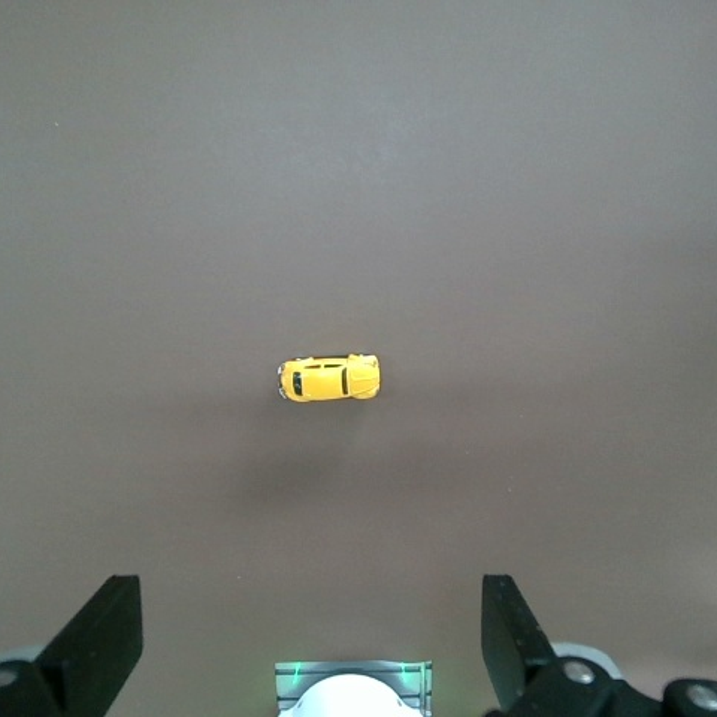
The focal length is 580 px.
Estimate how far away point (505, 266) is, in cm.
61.3
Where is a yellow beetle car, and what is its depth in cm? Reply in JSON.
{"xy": [317, 377], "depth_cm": 60.5}
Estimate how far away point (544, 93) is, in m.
0.575
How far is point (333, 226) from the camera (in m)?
0.605
